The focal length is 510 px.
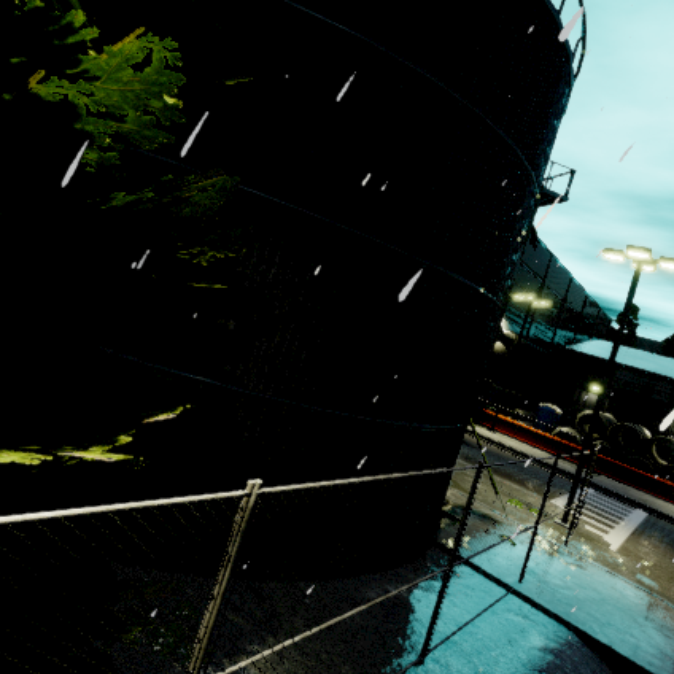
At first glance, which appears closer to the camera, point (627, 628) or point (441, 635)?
point (441, 635)

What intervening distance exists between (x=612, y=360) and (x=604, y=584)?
776cm

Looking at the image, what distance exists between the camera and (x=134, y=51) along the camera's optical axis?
10.7 feet

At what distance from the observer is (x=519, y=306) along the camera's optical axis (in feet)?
137

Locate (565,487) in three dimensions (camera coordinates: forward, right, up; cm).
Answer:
(2767, 1129, -721)

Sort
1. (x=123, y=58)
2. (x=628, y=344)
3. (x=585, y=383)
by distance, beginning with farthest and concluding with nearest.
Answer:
(x=628, y=344)
(x=585, y=383)
(x=123, y=58)

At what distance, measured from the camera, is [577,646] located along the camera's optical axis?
11.1m

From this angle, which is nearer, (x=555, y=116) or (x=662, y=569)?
(x=555, y=116)

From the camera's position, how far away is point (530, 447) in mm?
36989

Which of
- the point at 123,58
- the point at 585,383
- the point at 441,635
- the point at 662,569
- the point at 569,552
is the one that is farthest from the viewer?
the point at 585,383

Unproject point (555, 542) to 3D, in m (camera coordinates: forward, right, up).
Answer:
(16.58, 6.39, -5.90)

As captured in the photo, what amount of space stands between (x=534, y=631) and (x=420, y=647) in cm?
325

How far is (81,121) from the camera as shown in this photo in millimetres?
3040

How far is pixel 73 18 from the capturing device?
2795 millimetres

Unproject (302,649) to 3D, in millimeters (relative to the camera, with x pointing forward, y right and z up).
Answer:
(7776, -526, -4292)

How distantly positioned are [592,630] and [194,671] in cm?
1014

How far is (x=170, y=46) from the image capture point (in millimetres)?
3320

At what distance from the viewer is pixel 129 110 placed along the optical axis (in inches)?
150

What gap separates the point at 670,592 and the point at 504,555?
6580 millimetres

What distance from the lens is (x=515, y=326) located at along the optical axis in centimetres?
4250

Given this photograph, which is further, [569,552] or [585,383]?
[585,383]

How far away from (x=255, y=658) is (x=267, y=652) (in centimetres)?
17

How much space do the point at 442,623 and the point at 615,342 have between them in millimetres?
13270
